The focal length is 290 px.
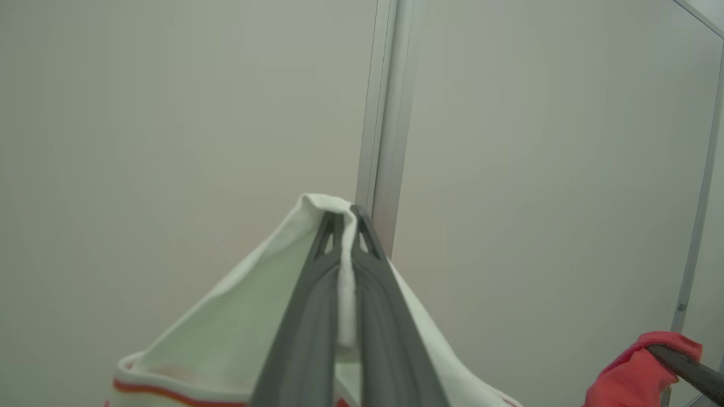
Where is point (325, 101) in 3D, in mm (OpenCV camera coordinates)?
(-45, -125, 357)

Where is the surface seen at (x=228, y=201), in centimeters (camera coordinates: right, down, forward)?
(-15.1, -0.2, 32.6)

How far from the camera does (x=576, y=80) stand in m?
0.498

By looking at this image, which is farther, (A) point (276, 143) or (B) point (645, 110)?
(B) point (645, 110)

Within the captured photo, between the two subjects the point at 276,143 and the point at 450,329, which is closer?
the point at 276,143

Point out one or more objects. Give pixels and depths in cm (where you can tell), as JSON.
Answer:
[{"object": "aluminium wall strip", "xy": [384, 109], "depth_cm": 38.2}, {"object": "garment", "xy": [228, 336]}]

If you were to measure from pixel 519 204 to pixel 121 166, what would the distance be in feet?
1.808

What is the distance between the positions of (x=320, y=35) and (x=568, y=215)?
0.524 metres

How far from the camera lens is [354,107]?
370 millimetres

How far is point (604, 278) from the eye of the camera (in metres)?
0.606

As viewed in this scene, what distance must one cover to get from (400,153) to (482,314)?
30.6 cm

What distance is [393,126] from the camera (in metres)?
0.383

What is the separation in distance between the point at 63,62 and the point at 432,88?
0.416 meters

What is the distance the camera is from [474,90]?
17.13 inches

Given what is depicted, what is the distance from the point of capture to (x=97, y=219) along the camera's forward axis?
27.9 cm

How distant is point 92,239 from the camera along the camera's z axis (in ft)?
0.915

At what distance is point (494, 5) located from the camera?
1.366 ft

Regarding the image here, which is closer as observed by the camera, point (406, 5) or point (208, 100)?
point (208, 100)
